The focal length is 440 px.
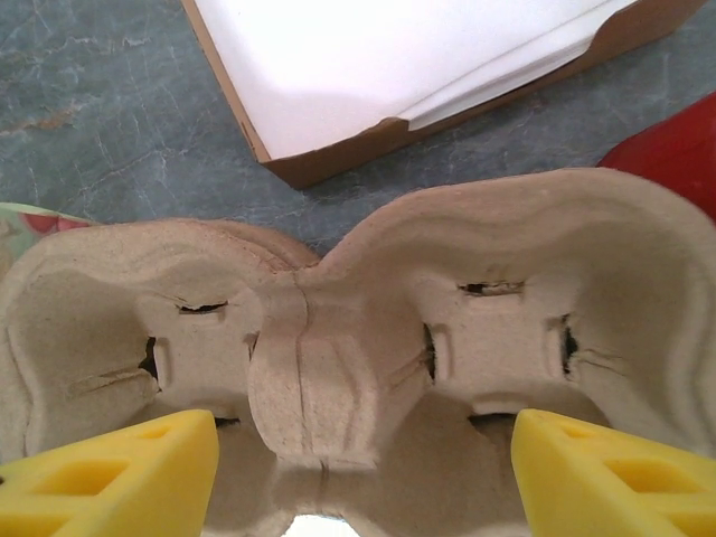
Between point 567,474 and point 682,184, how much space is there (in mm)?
102

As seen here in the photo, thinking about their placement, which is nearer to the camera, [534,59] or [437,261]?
[437,261]

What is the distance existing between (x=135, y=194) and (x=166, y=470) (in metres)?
0.208

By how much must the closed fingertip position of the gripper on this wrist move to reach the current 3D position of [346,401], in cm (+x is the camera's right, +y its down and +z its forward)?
(-0.5, 0.1, 2.4)

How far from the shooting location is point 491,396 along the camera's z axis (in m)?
0.149

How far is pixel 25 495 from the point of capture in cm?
6.0

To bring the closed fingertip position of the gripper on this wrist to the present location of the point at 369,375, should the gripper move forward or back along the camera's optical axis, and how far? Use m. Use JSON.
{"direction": "forward", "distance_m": 0.024}

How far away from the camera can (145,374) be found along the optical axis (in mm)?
169

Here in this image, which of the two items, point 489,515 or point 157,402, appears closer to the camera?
point 489,515

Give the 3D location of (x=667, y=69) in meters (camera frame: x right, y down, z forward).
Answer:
(0.148, -0.095, 0.211)

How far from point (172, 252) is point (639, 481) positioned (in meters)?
0.120

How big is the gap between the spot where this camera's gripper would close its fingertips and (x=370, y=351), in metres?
0.029

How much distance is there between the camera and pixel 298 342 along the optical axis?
0.393ft

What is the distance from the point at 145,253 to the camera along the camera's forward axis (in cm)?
12.6

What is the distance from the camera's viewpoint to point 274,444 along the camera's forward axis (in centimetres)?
12.2

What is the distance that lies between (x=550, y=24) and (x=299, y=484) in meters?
0.202

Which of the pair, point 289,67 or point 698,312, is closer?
point 698,312

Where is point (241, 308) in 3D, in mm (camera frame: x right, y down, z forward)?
(-46, 16, 164)

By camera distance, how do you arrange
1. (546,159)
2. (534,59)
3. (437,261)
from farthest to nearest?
(546,159), (534,59), (437,261)

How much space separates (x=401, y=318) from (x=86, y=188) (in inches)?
8.16

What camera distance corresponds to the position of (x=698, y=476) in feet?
0.210

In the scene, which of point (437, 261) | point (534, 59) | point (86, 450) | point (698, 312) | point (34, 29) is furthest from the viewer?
point (34, 29)

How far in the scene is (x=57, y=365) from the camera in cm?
14.4

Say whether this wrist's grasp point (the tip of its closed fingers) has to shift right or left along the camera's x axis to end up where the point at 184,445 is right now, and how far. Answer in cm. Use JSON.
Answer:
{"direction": "left", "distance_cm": 3.3}

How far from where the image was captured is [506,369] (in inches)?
5.84

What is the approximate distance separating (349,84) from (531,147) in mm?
96

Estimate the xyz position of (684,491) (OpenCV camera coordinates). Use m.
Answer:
(0.047, 0.033, 0.063)
